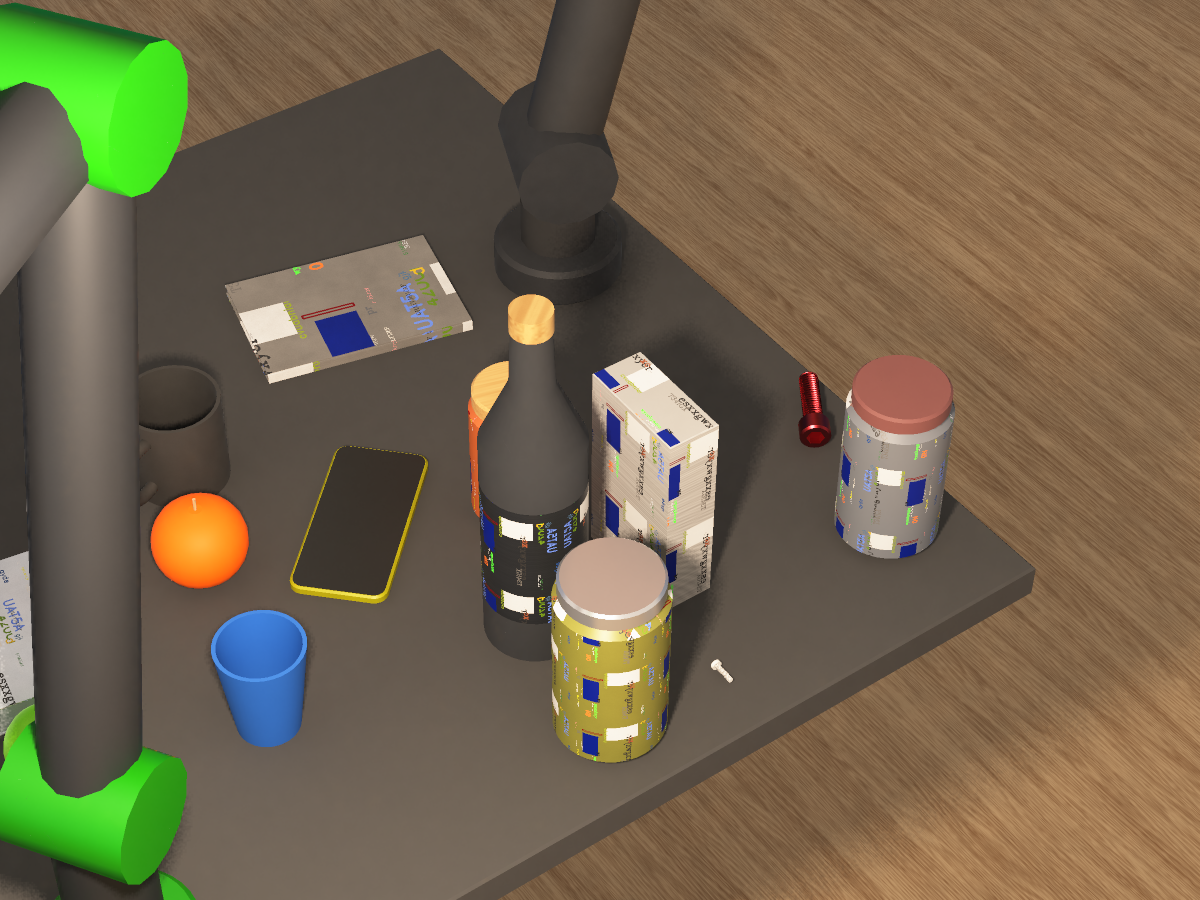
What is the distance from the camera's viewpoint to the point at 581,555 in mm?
1652

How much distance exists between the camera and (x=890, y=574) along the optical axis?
1849 mm

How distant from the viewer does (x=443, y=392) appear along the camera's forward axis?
1988 millimetres

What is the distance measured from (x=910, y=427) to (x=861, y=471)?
0.060 metres

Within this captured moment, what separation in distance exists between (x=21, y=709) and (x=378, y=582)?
27.2cm

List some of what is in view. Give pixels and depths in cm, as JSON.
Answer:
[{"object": "mug", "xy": [183, 449], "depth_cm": 185.2}, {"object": "jar", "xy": [894, 456], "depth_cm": 177.9}]

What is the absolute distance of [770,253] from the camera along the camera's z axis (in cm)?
353.3

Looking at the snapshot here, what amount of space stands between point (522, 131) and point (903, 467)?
438 millimetres

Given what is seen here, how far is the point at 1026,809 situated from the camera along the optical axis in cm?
282.6

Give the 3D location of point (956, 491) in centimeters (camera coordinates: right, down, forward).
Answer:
(45.8, 5.3, 319.2)

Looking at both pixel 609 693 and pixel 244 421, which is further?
pixel 244 421

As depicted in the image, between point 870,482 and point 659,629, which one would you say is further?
point 870,482

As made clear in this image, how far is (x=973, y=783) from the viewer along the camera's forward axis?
2852 mm

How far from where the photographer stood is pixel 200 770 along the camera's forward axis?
1.711 meters

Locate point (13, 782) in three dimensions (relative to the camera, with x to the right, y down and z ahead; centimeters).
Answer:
(-34.3, 19.4, 145.3)

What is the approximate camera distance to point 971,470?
3220 millimetres

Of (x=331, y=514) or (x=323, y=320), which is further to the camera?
(x=323, y=320)

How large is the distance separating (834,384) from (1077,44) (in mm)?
905
